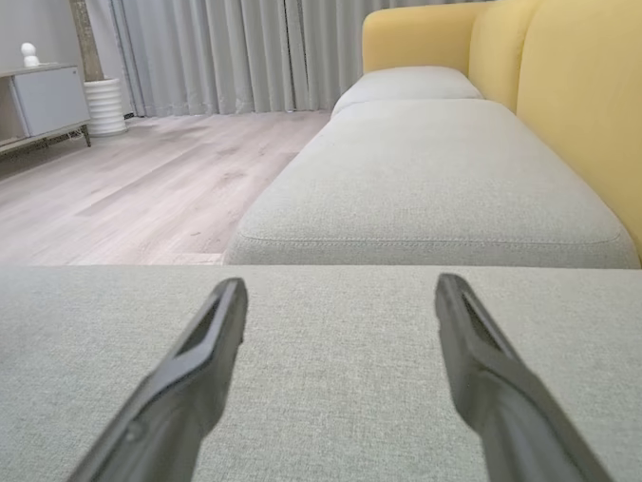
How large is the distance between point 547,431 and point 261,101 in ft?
12.680

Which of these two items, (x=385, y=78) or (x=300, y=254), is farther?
(x=385, y=78)

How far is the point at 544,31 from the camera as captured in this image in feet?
3.911

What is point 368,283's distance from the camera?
423 millimetres

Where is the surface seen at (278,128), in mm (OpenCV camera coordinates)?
(-271, -719, 3046)

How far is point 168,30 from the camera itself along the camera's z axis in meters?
3.643

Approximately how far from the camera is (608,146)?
2.405ft

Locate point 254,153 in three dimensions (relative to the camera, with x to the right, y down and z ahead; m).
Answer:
(-0.348, -0.460, 2.502)

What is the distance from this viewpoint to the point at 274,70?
3621 millimetres

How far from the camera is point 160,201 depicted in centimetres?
188.3

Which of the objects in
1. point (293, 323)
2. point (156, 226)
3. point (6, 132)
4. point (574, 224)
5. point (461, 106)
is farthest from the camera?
point (6, 132)

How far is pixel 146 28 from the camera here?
3663 mm

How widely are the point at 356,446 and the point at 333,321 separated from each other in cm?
12.1

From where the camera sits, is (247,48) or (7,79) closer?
(7,79)

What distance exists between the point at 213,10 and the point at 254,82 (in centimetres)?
57.4

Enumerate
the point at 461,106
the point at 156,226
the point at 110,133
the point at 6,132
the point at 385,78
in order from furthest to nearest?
the point at 110,133 → the point at 6,132 → the point at 385,78 → the point at 156,226 → the point at 461,106

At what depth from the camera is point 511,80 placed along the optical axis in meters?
1.527

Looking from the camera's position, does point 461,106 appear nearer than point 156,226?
Yes

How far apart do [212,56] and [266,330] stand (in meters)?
3.715

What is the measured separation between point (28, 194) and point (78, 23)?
152.5cm

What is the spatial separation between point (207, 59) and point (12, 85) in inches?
62.04

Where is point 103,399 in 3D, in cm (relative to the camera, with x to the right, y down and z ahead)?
(-13.5, 9.9, 29.2)

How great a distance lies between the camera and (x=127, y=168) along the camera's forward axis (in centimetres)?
241.6
